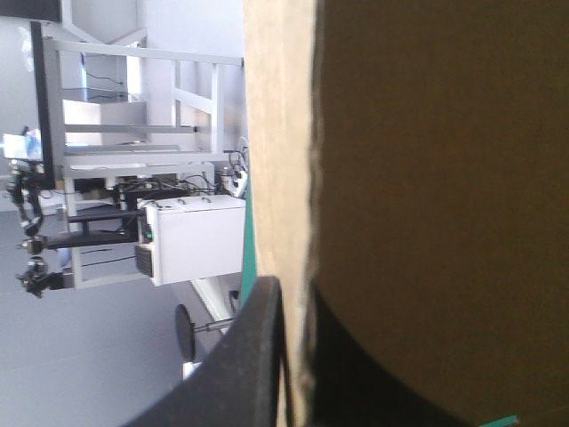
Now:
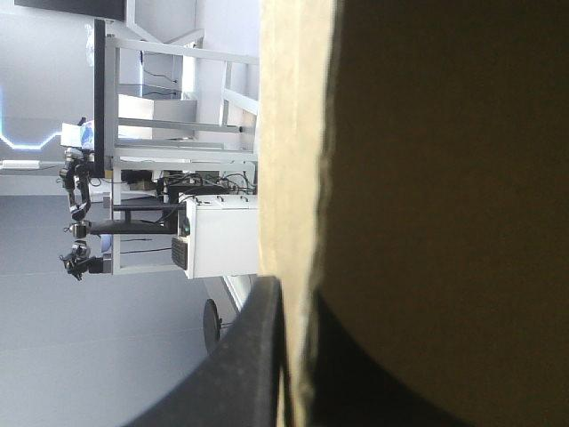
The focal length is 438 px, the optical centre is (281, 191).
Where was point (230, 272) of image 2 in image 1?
[199, 275]
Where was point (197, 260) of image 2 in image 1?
[164, 266]
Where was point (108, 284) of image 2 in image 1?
[71, 299]
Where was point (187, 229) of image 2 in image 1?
[149, 235]
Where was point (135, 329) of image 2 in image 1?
[104, 343]
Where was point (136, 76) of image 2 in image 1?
[79, 80]
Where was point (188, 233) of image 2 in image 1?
[151, 239]
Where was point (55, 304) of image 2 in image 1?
[15, 327]
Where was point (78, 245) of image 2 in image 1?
[35, 262]
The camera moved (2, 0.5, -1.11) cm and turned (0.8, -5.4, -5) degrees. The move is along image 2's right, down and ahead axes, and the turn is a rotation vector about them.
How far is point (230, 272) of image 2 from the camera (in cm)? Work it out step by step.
Match in image 1: (199, 275)
Lens distortion: small
With the camera's turn undone = (199, 275) rotated by (-0.8, 5.4, 5) degrees = (234, 275)
Parallax in x = 234 − 230 = 4 px, too small to triangulate
Depth ≈ 265.0 cm
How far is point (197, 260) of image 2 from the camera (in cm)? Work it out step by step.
Match in image 1: (164, 266)
Lens distortion: small
With the camera's turn undone = (164, 266) rotated by (-0.8, 5.4, 5) degrees = (201, 262)
Parallax in x = 201 − 197 = 4 px, too small to triangulate
Depth ≈ 255.2 cm
